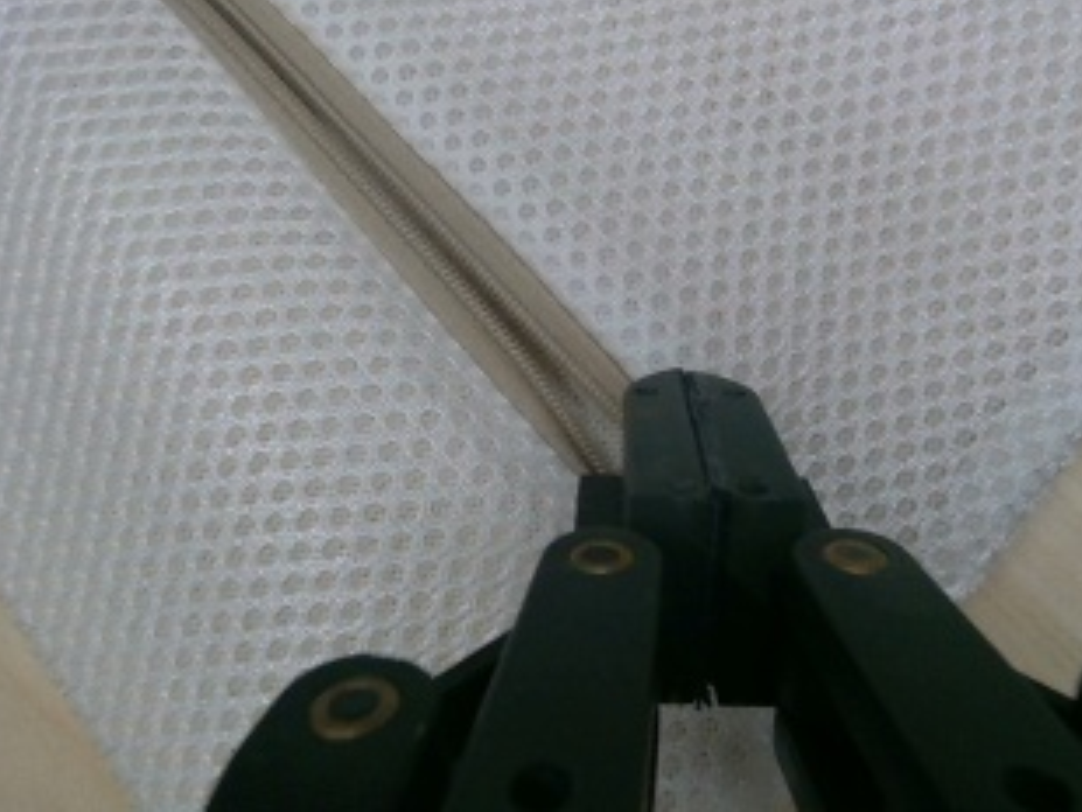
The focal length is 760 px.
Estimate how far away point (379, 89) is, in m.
0.117
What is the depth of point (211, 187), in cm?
10.8
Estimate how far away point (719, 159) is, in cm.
10.4
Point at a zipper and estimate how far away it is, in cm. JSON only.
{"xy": [456, 236], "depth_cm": 10.3}
